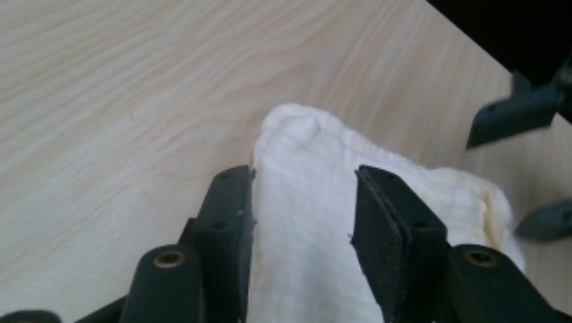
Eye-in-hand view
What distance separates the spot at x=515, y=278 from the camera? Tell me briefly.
6.4 cm, roughly.

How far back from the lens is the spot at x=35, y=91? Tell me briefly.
Approximately 14.4 cm.

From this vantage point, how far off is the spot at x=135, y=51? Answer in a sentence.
That's 17.6 cm.

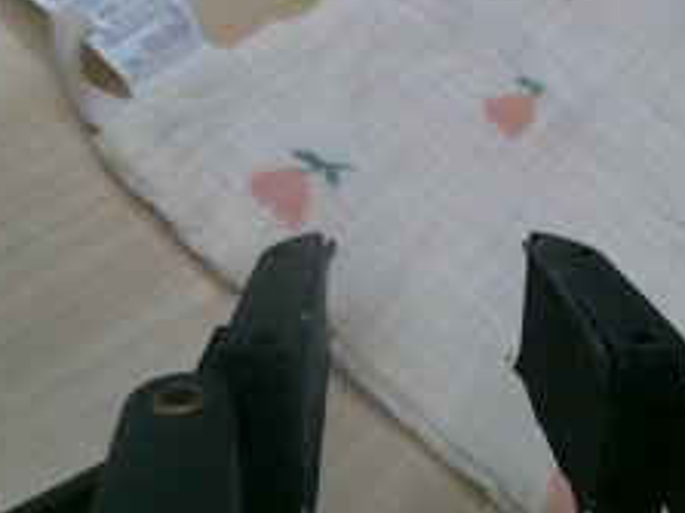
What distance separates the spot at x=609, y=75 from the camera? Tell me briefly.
22.6 cm, roughly.

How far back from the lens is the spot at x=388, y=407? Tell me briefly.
Approximately 14.7 cm.

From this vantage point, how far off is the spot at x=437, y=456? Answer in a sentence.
That's 14.5 cm.

